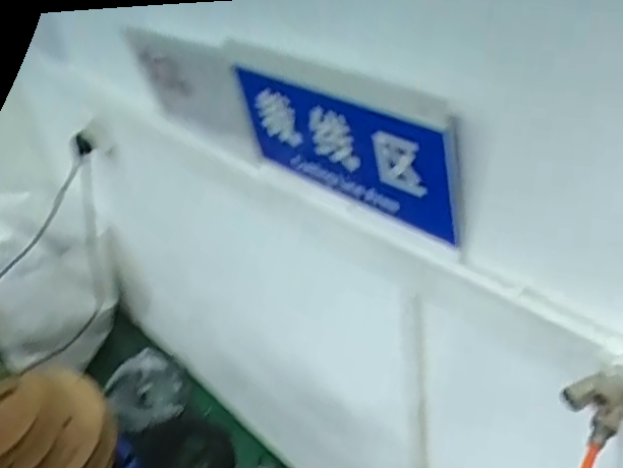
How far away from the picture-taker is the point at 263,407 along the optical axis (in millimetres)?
1530

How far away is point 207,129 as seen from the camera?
1.13 meters

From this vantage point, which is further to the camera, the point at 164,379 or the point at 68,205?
the point at 164,379

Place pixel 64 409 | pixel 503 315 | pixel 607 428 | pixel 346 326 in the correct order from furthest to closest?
pixel 64 409 > pixel 346 326 > pixel 503 315 > pixel 607 428

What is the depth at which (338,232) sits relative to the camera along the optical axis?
3.096 ft

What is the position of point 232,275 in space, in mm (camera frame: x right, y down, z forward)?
(-163, 85, 1348)

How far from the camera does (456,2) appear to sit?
0.54 metres

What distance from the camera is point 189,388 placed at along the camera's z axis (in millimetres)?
1854

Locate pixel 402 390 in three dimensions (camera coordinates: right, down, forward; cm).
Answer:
(14.3, 24.6, 102.6)

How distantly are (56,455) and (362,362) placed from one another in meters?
0.81

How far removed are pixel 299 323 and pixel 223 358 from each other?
0.41 meters

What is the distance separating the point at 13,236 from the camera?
6.005 ft

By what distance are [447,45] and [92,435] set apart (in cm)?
134.1

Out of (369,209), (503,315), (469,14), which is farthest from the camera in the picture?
(369,209)

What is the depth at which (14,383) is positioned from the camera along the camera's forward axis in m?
1.62

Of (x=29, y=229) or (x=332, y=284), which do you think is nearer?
(x=332, y=284)

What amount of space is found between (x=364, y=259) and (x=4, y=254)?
4.443ft

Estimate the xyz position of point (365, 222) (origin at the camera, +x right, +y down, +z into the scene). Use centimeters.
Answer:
(7.2, -1.5, 86.2)

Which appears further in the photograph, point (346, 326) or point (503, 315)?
point (346, 326)

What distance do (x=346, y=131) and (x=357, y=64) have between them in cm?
13.2

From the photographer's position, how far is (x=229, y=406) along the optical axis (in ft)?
5.65

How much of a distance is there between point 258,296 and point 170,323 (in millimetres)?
555

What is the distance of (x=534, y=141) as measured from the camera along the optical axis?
626 millimetres
